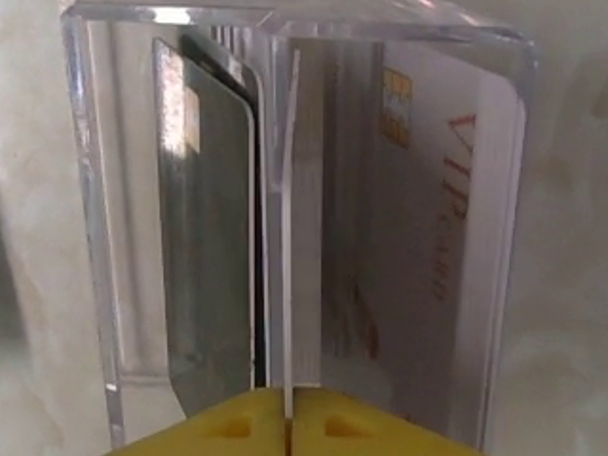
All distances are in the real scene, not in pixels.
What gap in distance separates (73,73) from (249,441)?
0.353 ft

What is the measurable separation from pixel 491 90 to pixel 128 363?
0.14m

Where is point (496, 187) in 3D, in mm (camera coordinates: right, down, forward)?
(24, -5, 92)

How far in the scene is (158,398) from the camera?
0.20 metres

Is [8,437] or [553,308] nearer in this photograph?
[553,308]

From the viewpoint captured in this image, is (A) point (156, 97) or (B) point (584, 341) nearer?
(A) point (156, 97)

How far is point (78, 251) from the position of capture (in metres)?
0.18

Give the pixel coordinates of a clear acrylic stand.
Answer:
(107, 251)

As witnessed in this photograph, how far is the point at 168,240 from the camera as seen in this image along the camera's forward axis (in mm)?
172

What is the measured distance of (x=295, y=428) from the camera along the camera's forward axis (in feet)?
0.27

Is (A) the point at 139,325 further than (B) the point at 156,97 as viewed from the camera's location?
Yes

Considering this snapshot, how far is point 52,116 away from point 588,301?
13.0cm

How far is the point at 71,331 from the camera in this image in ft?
0.63

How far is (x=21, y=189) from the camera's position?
17.4cm

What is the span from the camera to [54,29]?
0.16 metres

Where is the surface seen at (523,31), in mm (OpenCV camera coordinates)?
(45, -40, 151)

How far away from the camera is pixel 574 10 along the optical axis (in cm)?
14.8
